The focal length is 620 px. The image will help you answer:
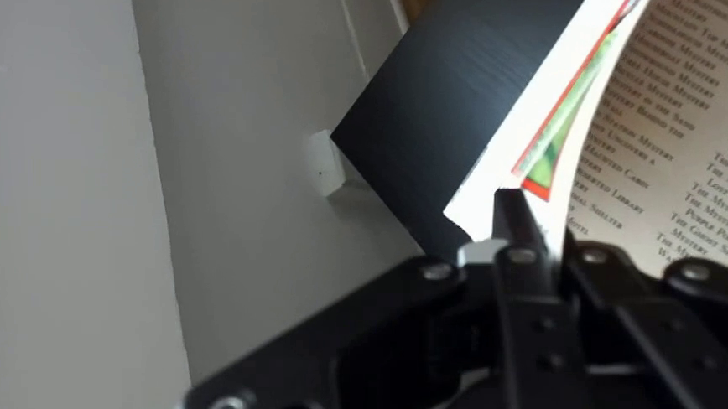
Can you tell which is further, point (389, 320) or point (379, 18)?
point (379, 18)

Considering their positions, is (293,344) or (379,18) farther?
(379,18)

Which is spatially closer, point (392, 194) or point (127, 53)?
point (127, 53)

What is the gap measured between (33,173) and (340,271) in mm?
355

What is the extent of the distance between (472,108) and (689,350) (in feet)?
1.278

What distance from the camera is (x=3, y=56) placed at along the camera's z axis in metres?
0.375

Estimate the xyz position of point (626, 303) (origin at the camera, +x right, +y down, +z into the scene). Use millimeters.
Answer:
(44, 17, 102)

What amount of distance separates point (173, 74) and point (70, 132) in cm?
21.7

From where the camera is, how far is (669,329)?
0.095 meters

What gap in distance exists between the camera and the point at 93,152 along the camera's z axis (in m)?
0.395

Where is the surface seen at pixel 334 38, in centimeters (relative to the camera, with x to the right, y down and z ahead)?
(-4.2, -23.5, 86.2)

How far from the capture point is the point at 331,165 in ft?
2.299

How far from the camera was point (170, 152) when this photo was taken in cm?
54.8

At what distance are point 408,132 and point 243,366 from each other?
0.416 metres

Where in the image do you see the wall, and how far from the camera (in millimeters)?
[59, 140], 380 millimeters

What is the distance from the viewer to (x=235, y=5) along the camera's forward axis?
0.714 metres

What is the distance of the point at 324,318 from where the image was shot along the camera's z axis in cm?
10.8

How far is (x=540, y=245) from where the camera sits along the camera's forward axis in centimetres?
13.3
